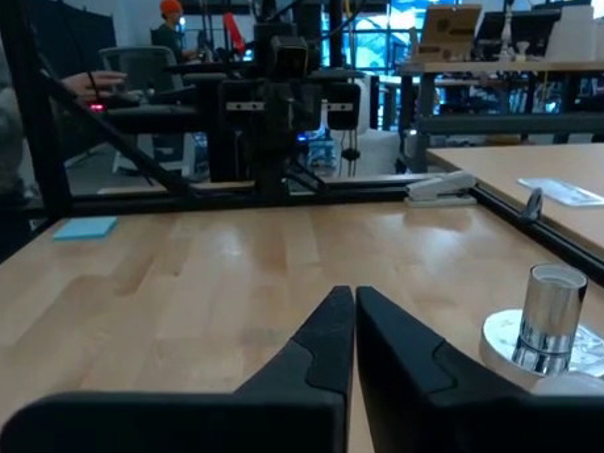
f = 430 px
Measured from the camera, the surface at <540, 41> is 87.7 inches away.
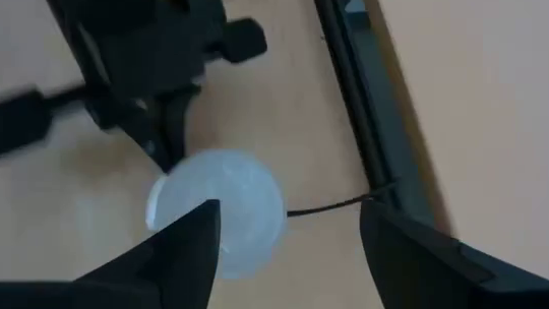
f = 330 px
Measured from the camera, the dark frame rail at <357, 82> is 12.3 inches away.
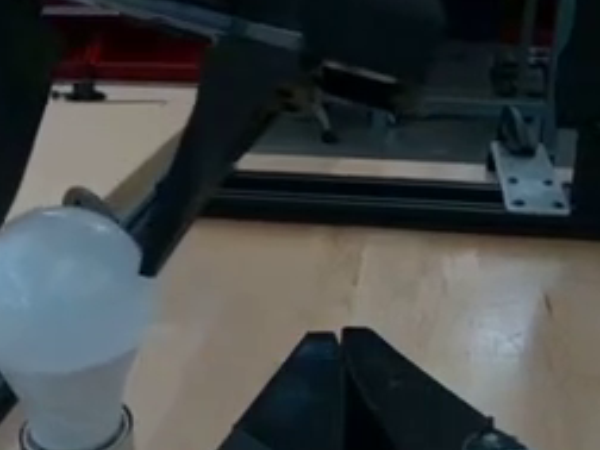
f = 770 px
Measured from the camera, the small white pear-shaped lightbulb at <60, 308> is 9.8 inches away.
